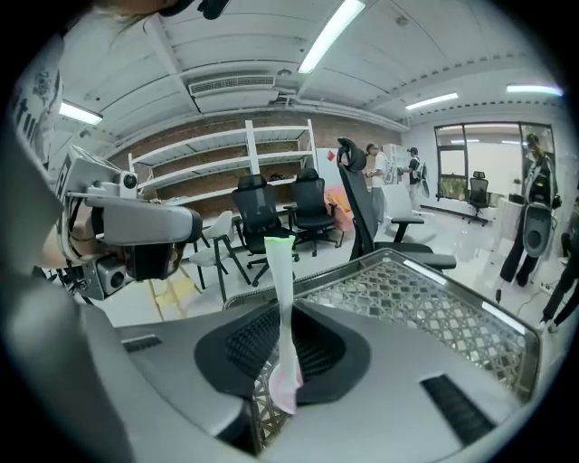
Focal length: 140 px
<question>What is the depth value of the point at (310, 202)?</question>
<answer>Approx. 179.3 centimeters</answer>
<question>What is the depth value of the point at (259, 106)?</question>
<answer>Approx. 175.7 centimeters</answer>
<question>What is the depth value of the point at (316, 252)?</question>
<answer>Approx. 152.1 centimeters</answer>
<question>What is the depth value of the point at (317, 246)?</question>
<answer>Approx. 173.0 centimeters</answer>
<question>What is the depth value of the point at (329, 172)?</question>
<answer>Approx. 201.8 centimeters</answer>
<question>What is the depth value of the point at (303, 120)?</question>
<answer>Approx. 214.7 centimeters</answer>
